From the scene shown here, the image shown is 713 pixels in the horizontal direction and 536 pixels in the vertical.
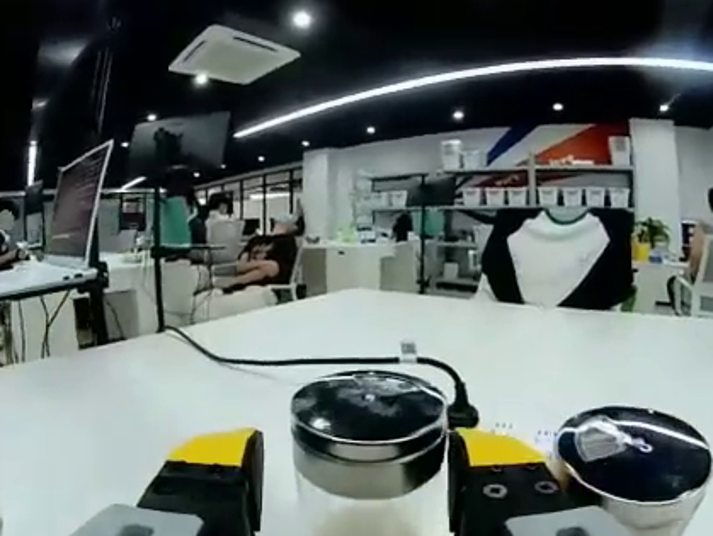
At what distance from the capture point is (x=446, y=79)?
326.8 cm

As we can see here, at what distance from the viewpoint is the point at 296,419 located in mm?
105

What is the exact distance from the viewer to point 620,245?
704 millimetres

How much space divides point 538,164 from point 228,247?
4070 mm

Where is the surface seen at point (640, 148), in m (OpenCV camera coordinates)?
(3.597, -1.523, 3.303)

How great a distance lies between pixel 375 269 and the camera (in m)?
3.618

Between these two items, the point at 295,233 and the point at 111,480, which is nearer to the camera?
the point at 111,480

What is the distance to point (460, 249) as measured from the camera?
196.00 inches

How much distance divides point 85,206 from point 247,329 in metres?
0.396

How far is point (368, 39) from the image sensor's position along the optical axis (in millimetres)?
3029

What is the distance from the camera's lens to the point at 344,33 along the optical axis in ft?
9.476

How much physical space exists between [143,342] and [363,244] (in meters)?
3.358

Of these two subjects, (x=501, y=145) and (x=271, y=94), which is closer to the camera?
(x=271, y=94)

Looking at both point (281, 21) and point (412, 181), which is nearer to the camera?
point (281, 21)

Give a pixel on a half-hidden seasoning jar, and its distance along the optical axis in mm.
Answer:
[366,496], 93 mm

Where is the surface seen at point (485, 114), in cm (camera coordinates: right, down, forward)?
(189.1, -224.9, 468.5)

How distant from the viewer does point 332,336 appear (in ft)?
1.969

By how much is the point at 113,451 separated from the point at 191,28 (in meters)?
3.311
